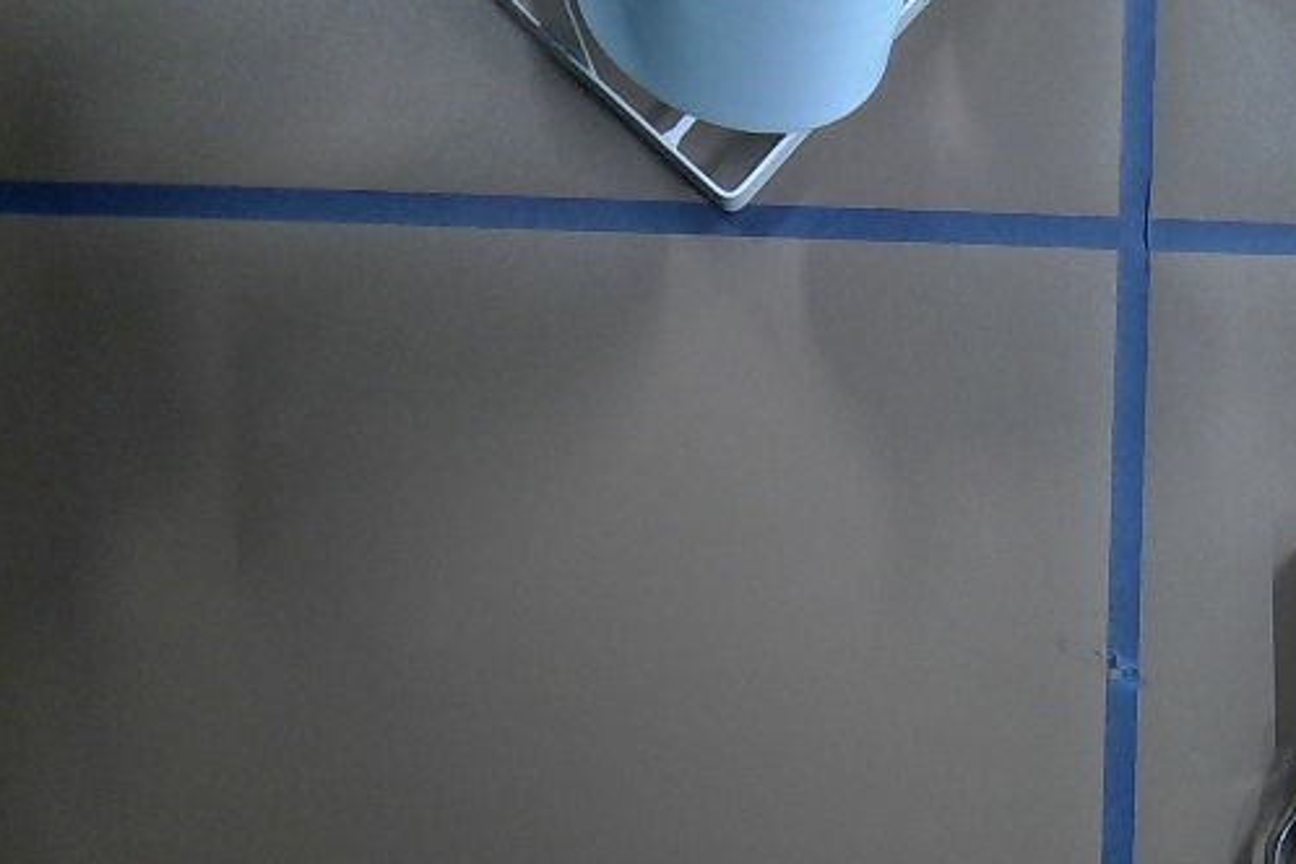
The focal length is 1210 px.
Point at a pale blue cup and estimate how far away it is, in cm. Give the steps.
Location: (740, 53)
Endpoints: (610, 54), (886, 54)
Span in pixels = 886 − 610 = 276 px
True span ≈ 6.0 cm
Depth = focal length × true span / span in pixels = 1210 × 6.0 / 276 = 26.3 cm
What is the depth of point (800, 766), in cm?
36.7
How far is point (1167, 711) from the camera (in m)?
0.371
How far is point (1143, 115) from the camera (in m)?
0.369
